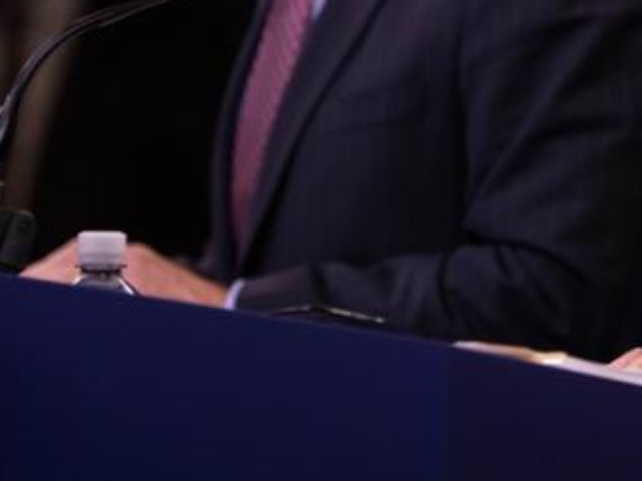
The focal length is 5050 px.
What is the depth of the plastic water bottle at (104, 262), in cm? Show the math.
Endpoints: (104, 231), (104, 289)
True size ≈ 4.6 cm
Apparent size = 289 - 231 = 58 px
Distance = focal length × true size / apparent size = 5050 × 4.6 / 58 = 400.5 cm
